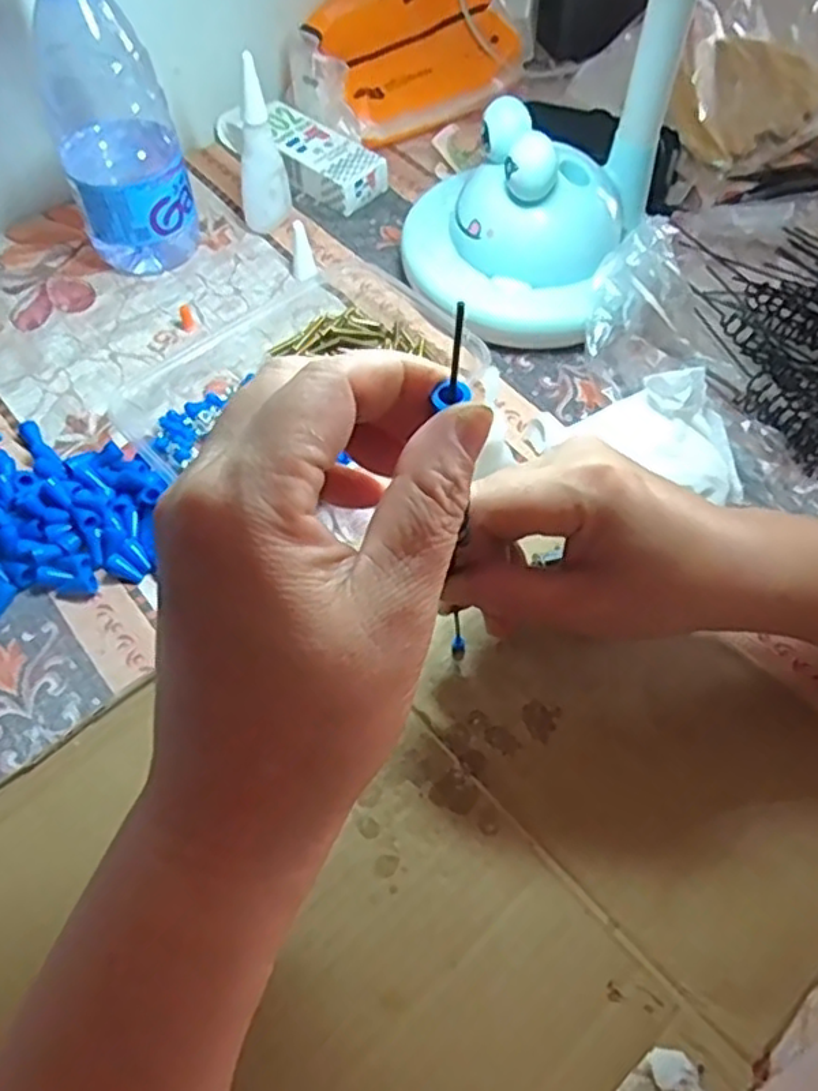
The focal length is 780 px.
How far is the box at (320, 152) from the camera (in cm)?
51.6
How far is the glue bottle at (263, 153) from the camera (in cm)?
45.6
